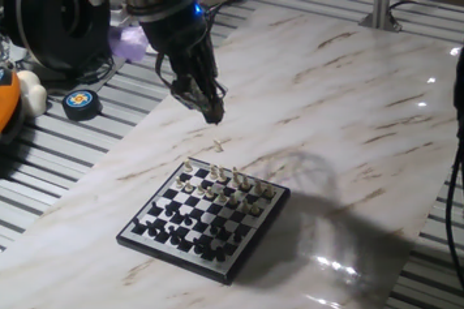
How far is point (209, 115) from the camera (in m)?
0.815
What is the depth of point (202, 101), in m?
0.773
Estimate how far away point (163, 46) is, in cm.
72.1
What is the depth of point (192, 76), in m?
0.756
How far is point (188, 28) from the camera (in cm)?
71.0
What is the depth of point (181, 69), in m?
0.739
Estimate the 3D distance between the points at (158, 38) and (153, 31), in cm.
0.9
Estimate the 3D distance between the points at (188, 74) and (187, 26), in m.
0.061
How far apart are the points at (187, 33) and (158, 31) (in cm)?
3.3
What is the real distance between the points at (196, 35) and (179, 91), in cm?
7.0
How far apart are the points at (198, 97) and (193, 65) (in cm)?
3.9
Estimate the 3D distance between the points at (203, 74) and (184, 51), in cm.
4.6
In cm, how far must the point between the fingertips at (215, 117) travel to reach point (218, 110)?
1.2
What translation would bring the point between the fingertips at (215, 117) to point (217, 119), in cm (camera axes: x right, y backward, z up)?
0.3, 1.3, -0.4
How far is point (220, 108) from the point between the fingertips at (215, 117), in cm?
1.5
